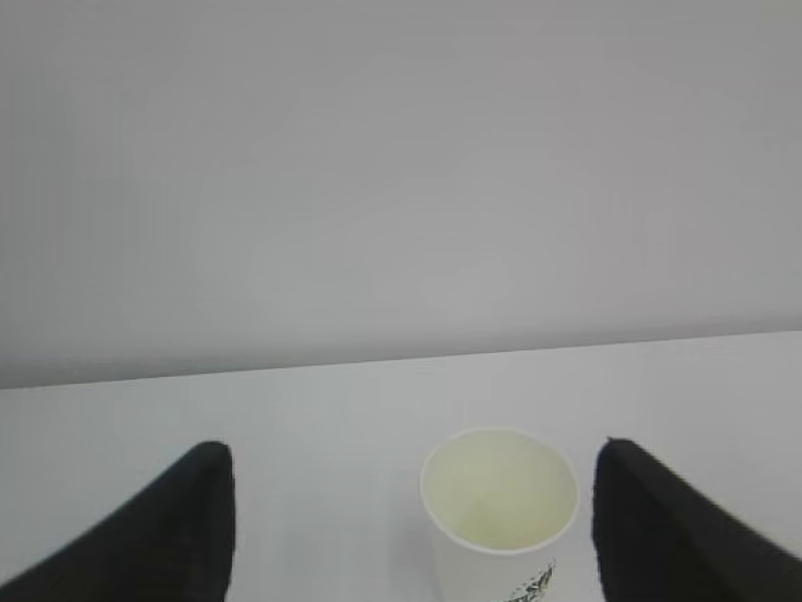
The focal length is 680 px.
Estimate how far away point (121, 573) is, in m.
0.08
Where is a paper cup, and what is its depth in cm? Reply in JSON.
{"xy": [499, 492], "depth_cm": 42.6}
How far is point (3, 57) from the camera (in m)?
0.48
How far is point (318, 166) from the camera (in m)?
0.54
